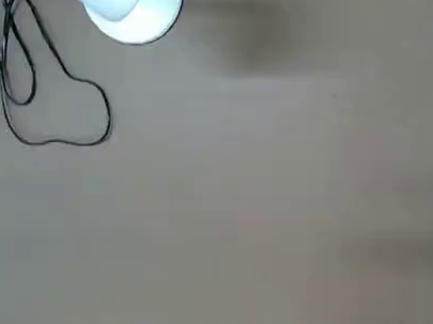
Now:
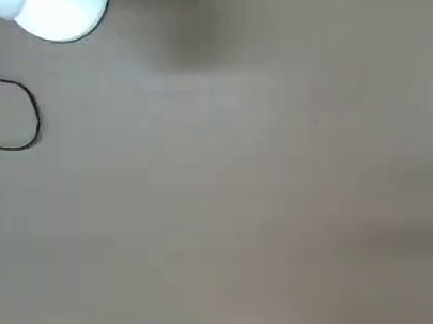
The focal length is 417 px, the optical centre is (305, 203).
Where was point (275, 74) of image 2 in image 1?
[339, 80]
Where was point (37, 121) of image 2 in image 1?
[108, 119]
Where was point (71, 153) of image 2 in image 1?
[137, 150]
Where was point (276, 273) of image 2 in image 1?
[329, 275]
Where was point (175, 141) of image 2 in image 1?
[238, 142]
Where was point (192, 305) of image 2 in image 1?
[245, 303]
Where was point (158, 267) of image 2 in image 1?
[214, 264]
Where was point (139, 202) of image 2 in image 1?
[199, 200]
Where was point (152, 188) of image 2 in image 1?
[212, 187]
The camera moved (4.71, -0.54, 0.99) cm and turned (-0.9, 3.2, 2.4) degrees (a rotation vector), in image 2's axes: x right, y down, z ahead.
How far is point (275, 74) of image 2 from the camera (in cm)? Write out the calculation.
Same point in image 1: (339, 80)
Lens distortion: small
With the camera's turn undone = (339, 80) rotated by (0.9, -3.2, -2.4) degrees = (310, 72)
Parallax in x = 310 - 275 = 35 px
Pixels from centre = 310 - 305 = 5 px
Depth = (focal length × move right - pixels from centre × move ahead) / parallax = (417 × 4.71 - 5 × 0.99) / 35 = (1964.07 - 4.95) / 35 = 1959.12 / 35 = 56.0 cm
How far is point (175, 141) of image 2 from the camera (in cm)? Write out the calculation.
Same point in image 1: (238, 142)
Lens distortion: small
With the camera's turn undone = (238, 142) rotated by (0.9, -3.2, -2.4) degrees = (211, 138)
Parallax in x = 211 - 175 = 36 px
Pixels from centre = 211 - 305 = -94 px
Depth = (focal length × move right - pixels from centre × move ahead) / parallax = (417 × 4.71 - (-94) × 0.99) / 36 = (1964.07 - (-93.06)) / 36 = 2057.13 / 36 = 57.1 cm
